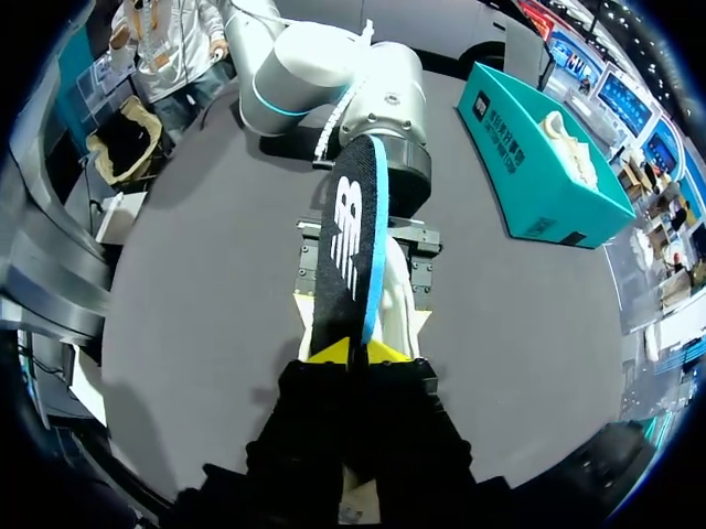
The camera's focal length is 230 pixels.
- more remote of point column 375, row 122 and point column 276, row 206: Point column 276, row 206
- point column 517, row 114 depth from viewpoint: 245 mm
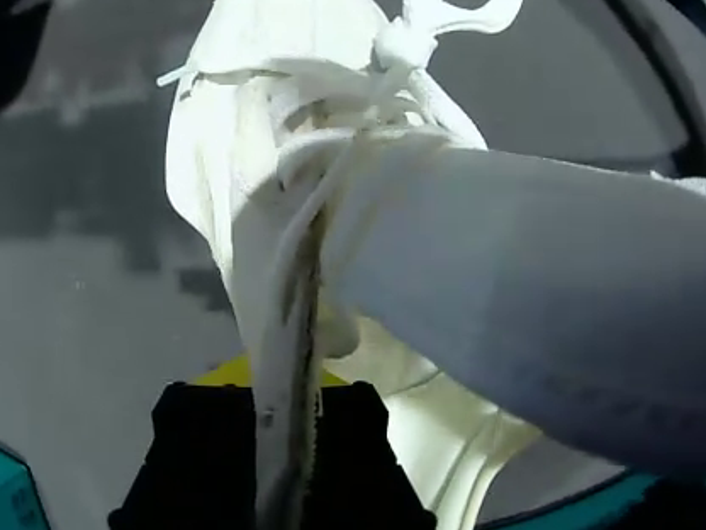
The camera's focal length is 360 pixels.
- point column 104, row 335 depth from viewpoint: 197 mm
